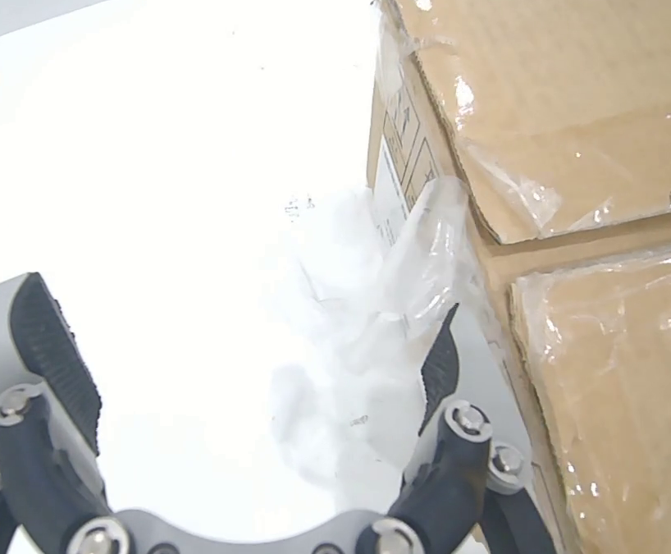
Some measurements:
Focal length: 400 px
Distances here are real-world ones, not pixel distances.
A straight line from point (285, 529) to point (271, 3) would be 44 centimeters long.
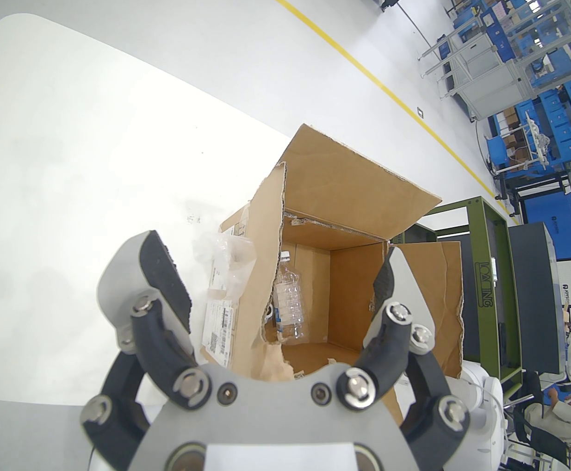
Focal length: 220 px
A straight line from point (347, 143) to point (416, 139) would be 121 centimeters long.
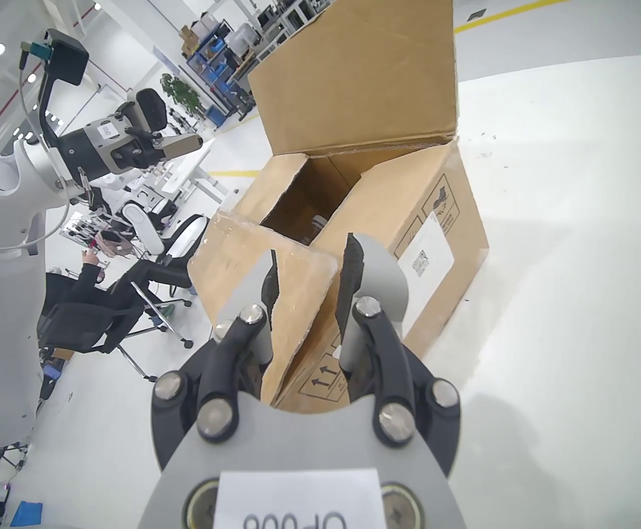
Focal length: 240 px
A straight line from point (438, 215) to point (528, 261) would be 14 centimeters long.
